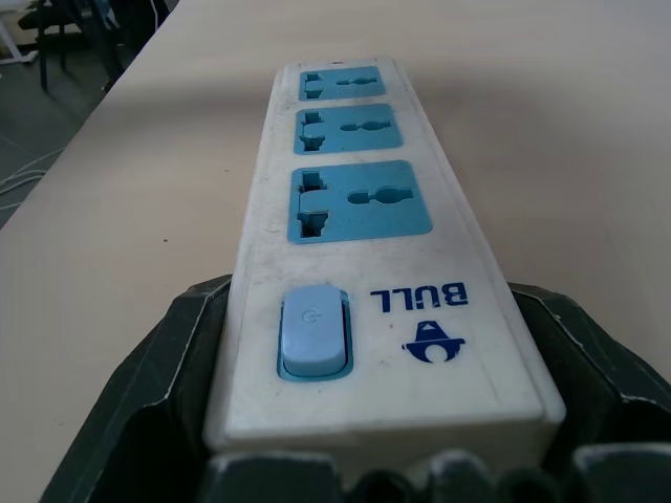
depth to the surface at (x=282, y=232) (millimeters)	91
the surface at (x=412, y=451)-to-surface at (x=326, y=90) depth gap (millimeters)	93
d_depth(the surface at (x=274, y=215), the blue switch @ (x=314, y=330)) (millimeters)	30
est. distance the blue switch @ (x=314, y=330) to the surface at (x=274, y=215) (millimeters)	38
